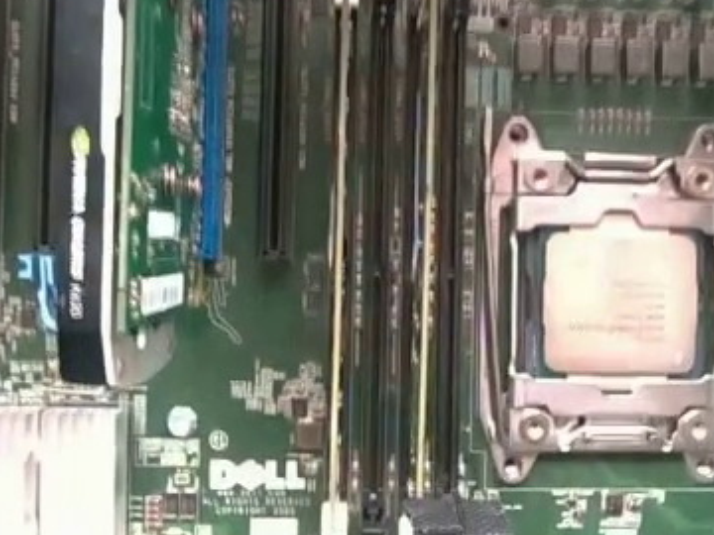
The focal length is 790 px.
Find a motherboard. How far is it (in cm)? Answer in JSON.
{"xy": [312, 163], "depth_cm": 22.2}
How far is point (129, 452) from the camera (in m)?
0.219
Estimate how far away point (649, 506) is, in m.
0.225
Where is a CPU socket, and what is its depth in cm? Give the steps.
Pixel: (615, 327)
Endpoints: (614, 453), (621, 156)
Apparent size = sqrt((621 - 614)^2 + (453 - 156)^2) = 297 px
True size ≈ 8.4 cm
Distance = focal length * true size / apparent size = 790 * 8.4 / 297 = 22.3 cm
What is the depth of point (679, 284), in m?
0.220
